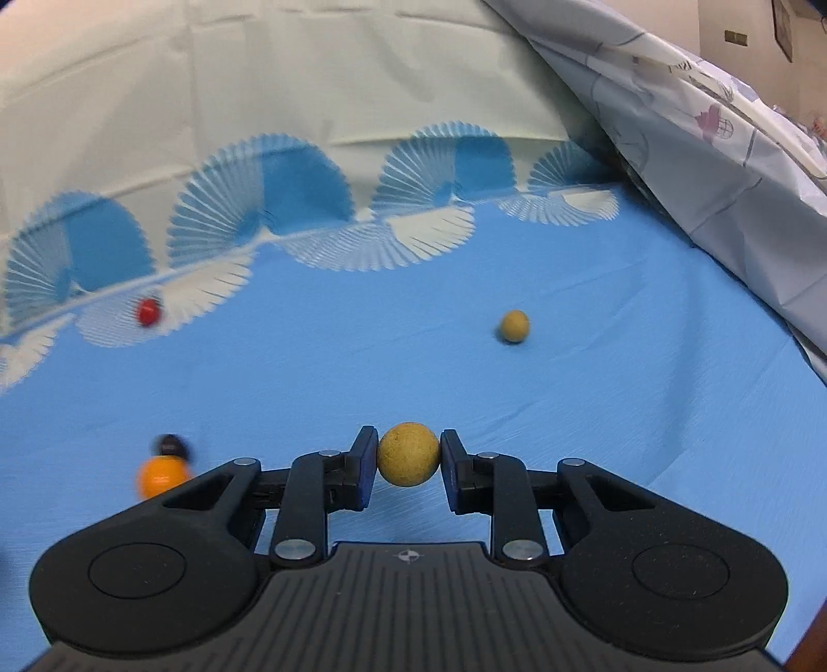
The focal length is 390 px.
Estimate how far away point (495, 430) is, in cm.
24.7
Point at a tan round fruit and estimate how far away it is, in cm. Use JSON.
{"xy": [409, 448], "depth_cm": 12.4}
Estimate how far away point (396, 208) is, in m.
0.548
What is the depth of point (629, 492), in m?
0.072
